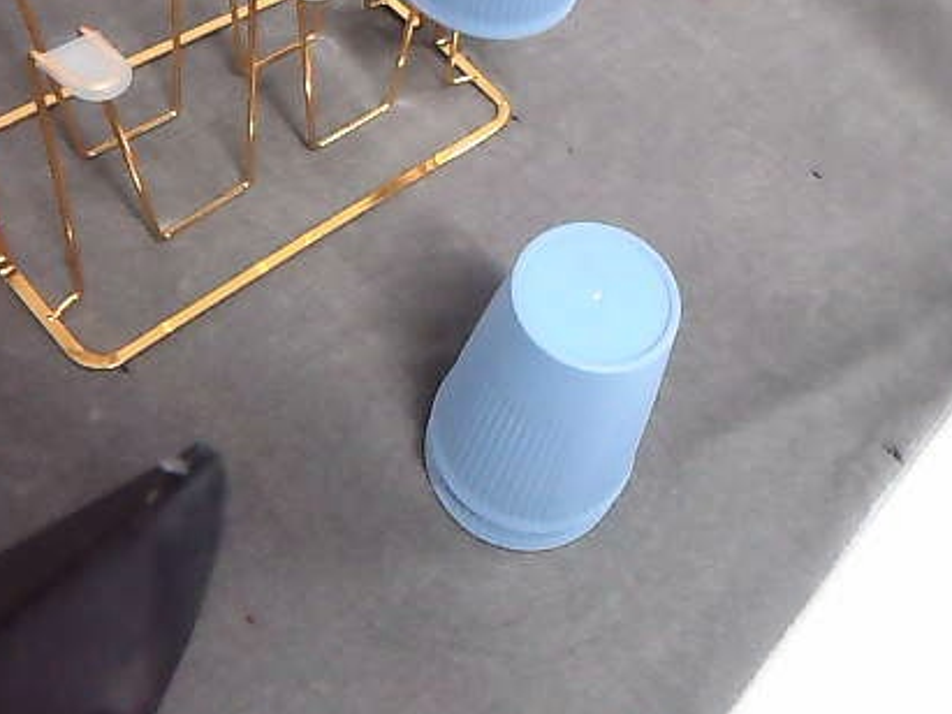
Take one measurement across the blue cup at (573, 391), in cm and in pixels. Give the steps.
Physical span ≈ 6.8 cm
Endpoints: (462, 355), (647, 416)
Span in pixels = sqrt((647 - 462)^2 + (416 - 355)^2) = 195 px
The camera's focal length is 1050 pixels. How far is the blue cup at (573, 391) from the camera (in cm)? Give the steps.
Depth = focal length * physical span / span in pixels = 1050 * 6.8 / 195 = 36.6 cm
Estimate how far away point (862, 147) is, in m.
0.597
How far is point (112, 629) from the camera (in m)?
0.099
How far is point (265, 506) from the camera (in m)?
0.399
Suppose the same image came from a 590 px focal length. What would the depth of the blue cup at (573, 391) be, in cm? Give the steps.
Depth = focal length * physical span / span in pixels = 590 * 6.8 / 195 = 20.6 cm
